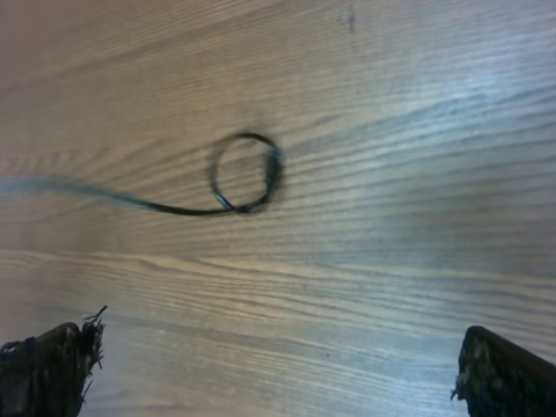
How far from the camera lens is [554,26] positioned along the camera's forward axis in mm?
225

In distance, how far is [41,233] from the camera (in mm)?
474

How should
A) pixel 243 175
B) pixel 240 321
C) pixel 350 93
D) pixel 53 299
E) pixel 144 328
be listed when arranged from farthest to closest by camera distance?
pixel 53 299
pixel 144 328
pixel 240 321
pixel 243 175
pixel 350 93

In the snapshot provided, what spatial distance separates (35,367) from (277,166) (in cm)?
25.8

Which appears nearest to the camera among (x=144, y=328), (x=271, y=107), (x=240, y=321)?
(x=271, y=107)

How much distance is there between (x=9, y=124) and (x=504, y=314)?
0.573 meters

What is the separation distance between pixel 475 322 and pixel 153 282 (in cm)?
30.4

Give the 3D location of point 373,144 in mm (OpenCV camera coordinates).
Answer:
(72, -48, 281)

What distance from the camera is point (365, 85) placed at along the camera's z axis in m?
0.278

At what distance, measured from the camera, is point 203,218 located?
14.12 inches

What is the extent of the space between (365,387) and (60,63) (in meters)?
0.458

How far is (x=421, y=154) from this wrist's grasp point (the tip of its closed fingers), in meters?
0.213

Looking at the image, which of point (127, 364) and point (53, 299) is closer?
point (127, 364)

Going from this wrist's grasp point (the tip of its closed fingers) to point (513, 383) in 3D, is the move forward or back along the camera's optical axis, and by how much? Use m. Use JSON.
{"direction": "back", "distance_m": 0.020}

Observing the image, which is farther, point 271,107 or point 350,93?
point 271,107

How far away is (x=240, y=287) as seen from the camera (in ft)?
1.150

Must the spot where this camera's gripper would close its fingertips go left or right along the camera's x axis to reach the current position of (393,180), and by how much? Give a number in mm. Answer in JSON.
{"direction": "right", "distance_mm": 85}

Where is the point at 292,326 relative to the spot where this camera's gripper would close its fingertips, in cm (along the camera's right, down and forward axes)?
(1.3, 6.9, 23.6)

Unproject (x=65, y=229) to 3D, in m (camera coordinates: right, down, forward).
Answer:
(-0.257, 0.026, 0.452)

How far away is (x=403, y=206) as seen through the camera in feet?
0.909

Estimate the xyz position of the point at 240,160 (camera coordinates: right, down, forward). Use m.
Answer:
(-0.033, -0.043, 0.333)

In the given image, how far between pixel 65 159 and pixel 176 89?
0.596 ft

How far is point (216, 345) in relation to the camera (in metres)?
0.372

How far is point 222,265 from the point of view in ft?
1.169

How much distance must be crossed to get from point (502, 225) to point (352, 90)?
5.56 inches

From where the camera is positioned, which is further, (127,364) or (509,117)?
(127,364)

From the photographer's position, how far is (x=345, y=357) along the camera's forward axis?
31.3cm
